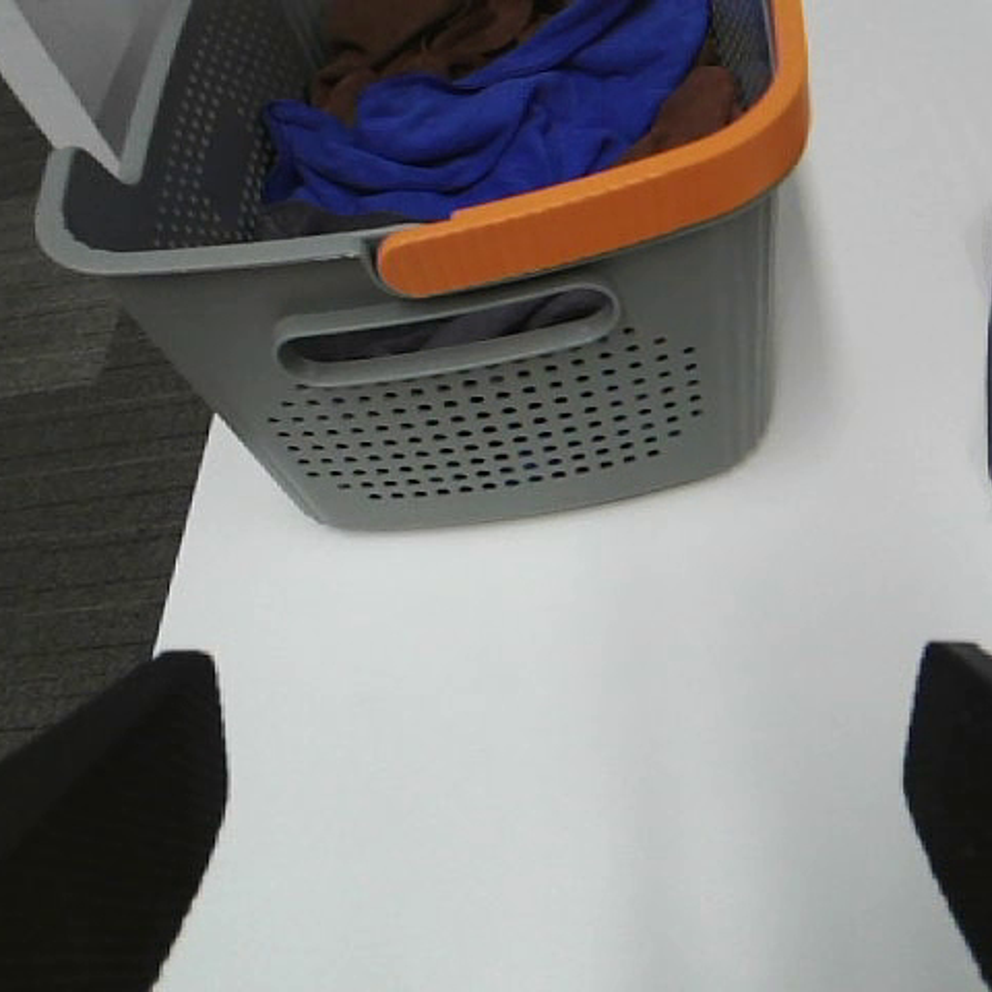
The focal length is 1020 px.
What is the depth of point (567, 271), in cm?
33.3
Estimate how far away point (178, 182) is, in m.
0.45
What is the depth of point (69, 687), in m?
1.35
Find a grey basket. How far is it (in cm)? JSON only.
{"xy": [635, 397], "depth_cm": 40.1}
